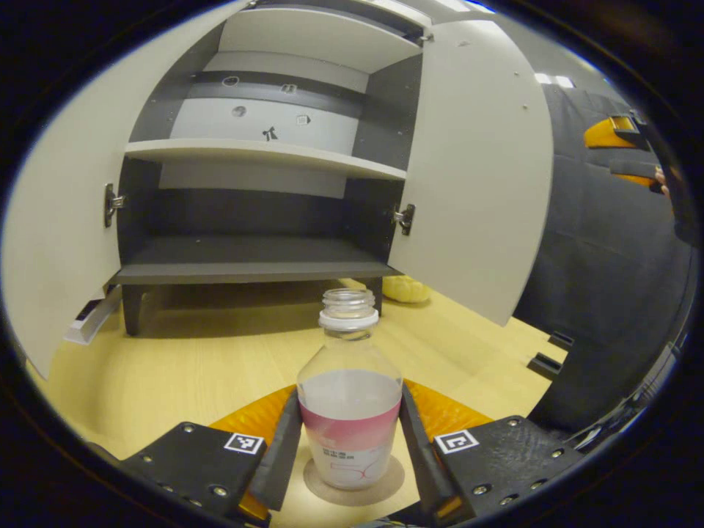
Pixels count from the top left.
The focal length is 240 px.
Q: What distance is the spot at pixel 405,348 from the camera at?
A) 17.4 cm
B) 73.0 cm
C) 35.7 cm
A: C
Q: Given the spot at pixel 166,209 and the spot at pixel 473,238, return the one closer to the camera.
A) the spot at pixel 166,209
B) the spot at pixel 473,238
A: B
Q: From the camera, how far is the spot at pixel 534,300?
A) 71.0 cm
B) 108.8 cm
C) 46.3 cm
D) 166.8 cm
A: A
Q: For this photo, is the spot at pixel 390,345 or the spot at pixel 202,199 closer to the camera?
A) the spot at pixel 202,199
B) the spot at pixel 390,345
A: B
